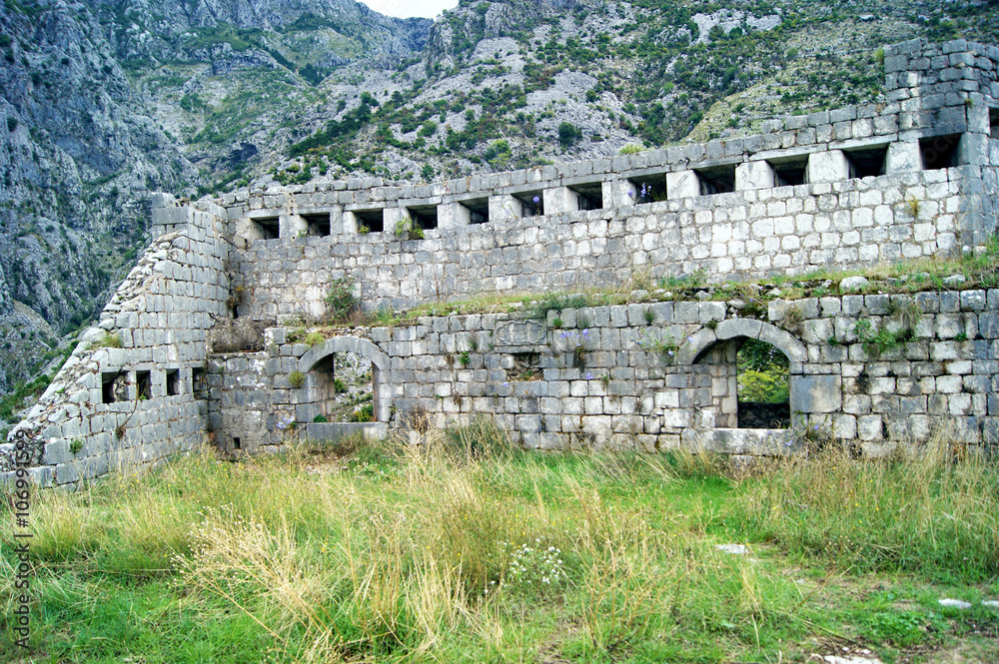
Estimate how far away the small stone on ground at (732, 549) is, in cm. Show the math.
Edges: (715, 548), (749, 549)
Actual span: about 30.1 cm
Span in the image = sqrt((749 - 715)^2 + (549 - 548)^2) = 34 px
Focal length: about 670 px
Distance = focal length * actual span / span in the image = 670 * 30.1 / 34 = 593.1 cm
